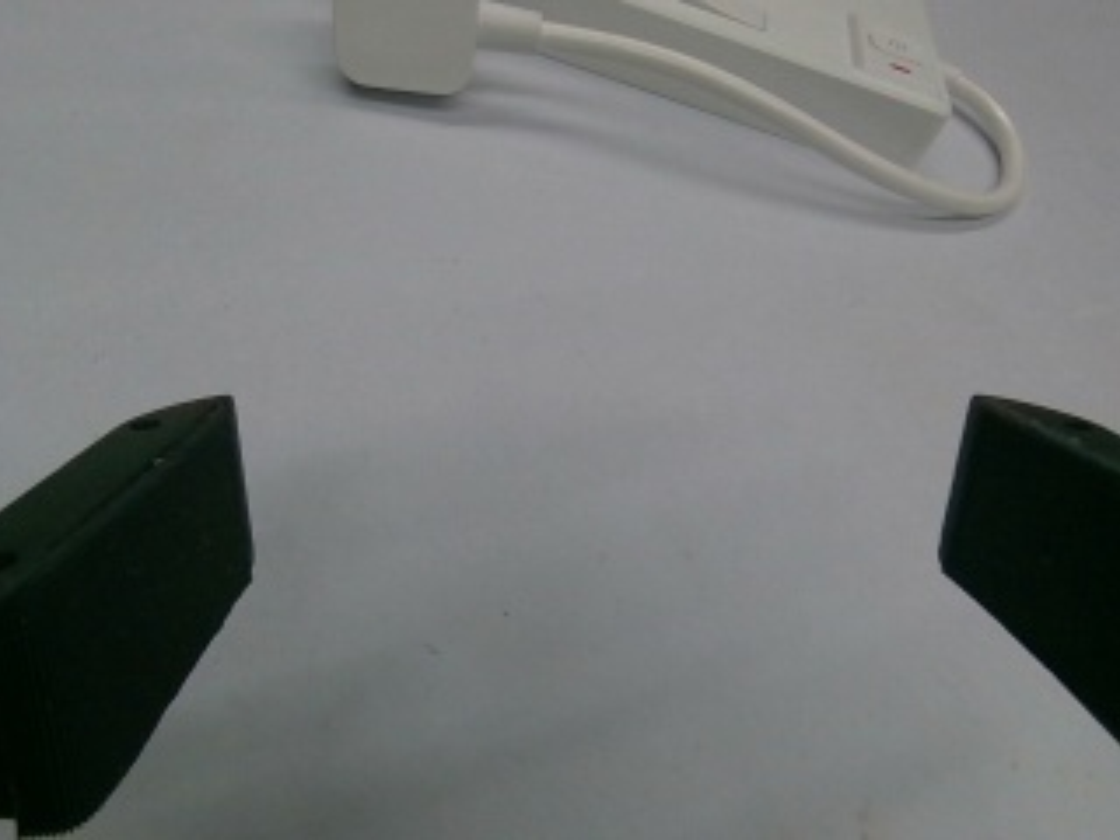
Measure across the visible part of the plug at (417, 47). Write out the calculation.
Physical span: about 3.6 cm
Endpoints: (334, 47), (474, 47)
Span in the image = 474 - 334 = 140 px
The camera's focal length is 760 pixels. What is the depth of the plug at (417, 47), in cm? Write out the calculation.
Depth = focal length * physical span / span in the image = 760 * 3.6 / 140 = 19.5 cm
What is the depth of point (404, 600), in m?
0.129
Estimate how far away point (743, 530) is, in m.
0.154
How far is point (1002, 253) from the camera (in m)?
0.237
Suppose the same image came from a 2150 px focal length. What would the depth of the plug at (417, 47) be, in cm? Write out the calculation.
Depth = focal length * physical span / span in the image = 2150 * 3.6 / 140 = 55.3 cm
